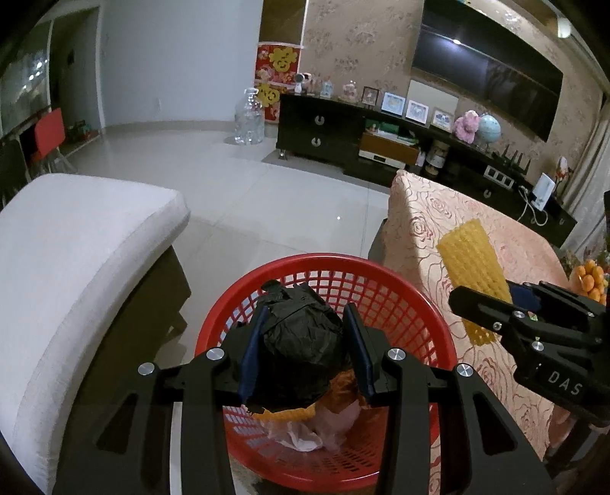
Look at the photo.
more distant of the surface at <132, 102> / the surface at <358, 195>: the surface at <132, 102>
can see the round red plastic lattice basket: yes
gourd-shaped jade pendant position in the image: no gourd-shaped jade pendant in this image
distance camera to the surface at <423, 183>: 55.2 centimetres
